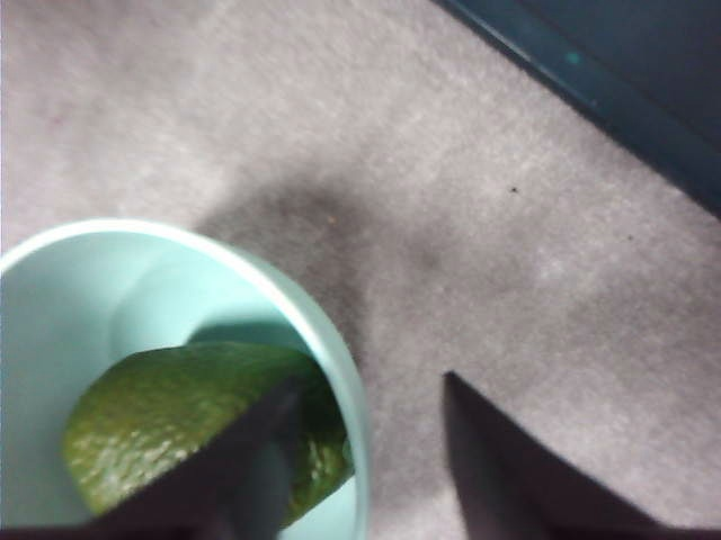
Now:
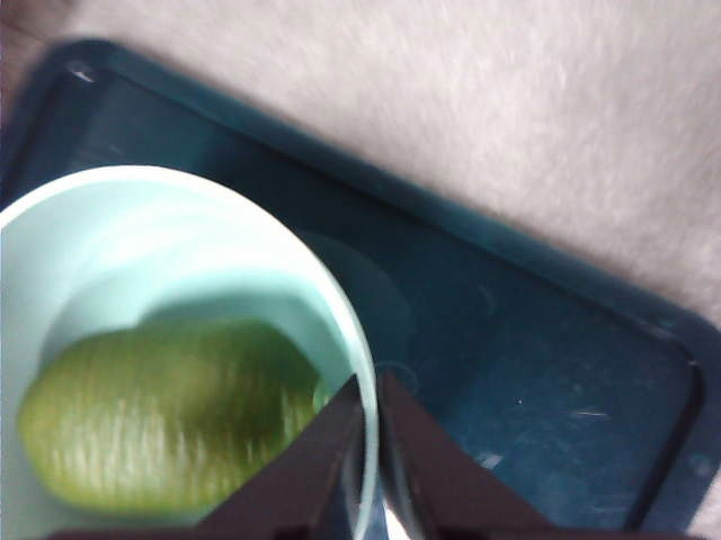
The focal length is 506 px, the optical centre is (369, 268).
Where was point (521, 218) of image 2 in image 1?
out of view
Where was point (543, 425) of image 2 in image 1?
out of view
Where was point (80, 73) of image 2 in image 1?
out of view
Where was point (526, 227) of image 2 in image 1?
out of view
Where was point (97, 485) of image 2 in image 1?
out of view
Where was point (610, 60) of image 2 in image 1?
out of view
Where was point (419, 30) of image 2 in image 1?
out of view
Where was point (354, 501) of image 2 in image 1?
on the gripper
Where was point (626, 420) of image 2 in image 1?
out of view
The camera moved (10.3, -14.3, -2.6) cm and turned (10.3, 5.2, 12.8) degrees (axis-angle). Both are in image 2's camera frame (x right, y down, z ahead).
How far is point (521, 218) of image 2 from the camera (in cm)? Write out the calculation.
Same point in image 1: out of view, so can't triangulate
Depth: about 16.9 cm
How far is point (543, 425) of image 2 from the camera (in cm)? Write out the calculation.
Same point in image 1: out of view, so can't triangulate
Depth: about 16.3 cm
